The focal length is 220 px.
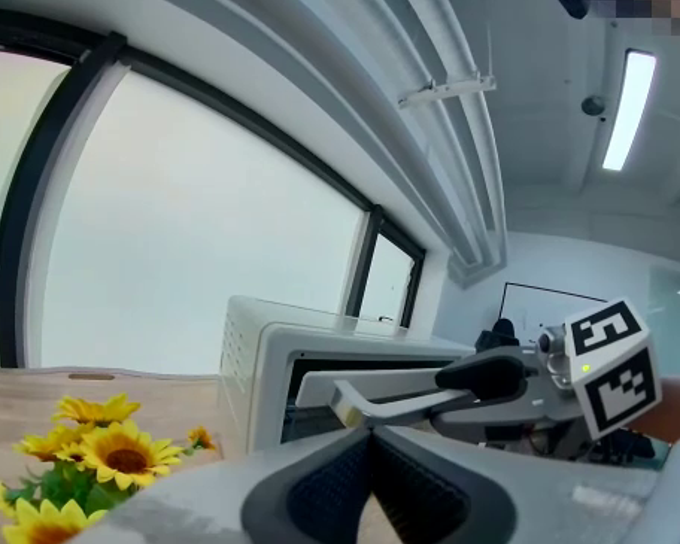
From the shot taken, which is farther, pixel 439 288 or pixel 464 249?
pixel 464 249

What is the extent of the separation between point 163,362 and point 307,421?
0.954 m

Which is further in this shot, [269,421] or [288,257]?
[288,257]

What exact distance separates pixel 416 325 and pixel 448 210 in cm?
113.5

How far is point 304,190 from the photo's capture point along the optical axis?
1.292 meters

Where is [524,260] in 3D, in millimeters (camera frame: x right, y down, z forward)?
(2278, -234, 2308)

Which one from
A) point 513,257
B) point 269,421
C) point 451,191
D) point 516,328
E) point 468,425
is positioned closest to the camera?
point 468,425

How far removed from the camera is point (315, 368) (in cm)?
21.0

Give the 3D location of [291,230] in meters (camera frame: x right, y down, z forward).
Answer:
(-0.267, -0.233, 1.249)

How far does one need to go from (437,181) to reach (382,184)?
1.452ft

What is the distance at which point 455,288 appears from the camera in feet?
8.320

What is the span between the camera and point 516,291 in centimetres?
213.6

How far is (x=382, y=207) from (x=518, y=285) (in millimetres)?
1891

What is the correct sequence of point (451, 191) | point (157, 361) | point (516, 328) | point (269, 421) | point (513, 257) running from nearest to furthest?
point (269, 421)
point (157, 361)
point (451, 191)
point (516, 328)
point (513, 257)

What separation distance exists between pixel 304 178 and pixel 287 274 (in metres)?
0.565

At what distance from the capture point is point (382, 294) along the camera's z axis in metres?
1.896

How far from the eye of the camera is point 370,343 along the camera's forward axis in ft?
0.748

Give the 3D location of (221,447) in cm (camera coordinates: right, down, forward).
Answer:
(-21.1, 28.6, 28.9)

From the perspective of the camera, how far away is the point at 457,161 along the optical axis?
3.954 feet

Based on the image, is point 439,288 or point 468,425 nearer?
point 468,425

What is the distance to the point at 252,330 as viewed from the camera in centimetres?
20.6

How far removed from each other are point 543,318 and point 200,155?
311.8 centimetres

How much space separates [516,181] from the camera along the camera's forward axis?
2.635 meters
